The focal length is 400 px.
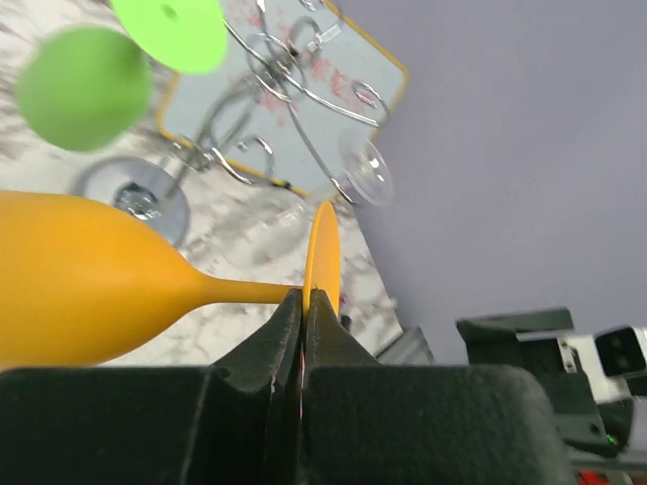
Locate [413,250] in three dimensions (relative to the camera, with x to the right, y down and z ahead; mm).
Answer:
(188, 6, 856)

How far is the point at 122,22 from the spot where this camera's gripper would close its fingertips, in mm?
180

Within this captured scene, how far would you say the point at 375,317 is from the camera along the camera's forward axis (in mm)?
818

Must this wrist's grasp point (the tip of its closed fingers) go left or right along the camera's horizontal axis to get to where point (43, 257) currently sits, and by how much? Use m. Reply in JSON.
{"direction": "left", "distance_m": 0.090}

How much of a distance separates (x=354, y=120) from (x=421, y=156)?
6.85 inches

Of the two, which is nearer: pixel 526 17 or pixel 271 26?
pixel 271 26

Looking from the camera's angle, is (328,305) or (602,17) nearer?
(328,305)

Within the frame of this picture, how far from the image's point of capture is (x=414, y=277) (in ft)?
2.861

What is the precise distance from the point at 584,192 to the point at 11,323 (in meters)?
0.735

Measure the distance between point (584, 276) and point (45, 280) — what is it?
0.754 meters

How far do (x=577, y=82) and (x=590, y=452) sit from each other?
0.526m

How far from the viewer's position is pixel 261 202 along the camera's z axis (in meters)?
0.692

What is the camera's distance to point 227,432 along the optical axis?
4.8 cm

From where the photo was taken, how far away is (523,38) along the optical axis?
0.633 m

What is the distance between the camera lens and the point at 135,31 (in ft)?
0.694

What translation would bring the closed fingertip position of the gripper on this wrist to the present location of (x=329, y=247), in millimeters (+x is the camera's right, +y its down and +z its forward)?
(8, -19, 25)

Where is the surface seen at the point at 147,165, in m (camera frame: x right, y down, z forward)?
(-0.246, -0.112, 0.539)

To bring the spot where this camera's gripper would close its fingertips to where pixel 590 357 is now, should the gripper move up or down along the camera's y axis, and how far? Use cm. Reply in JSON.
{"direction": "down", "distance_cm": 8.4}

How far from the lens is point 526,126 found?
0.662 meters

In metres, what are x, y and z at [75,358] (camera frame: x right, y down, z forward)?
(-0.090, 0.040, 0.140)

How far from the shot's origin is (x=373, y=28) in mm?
784

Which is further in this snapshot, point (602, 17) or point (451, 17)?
point (451, 17)

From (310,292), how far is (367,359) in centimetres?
5.5

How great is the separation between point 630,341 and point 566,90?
439 millimetres

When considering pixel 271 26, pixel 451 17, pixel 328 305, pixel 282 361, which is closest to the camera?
pixel 282 361

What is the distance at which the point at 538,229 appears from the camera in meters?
0.692

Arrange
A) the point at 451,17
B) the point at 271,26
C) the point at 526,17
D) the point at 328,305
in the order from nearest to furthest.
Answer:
1. the point at 328,305
2. the point at 271,26
3. the point at 526,17
4. the point at 451,17
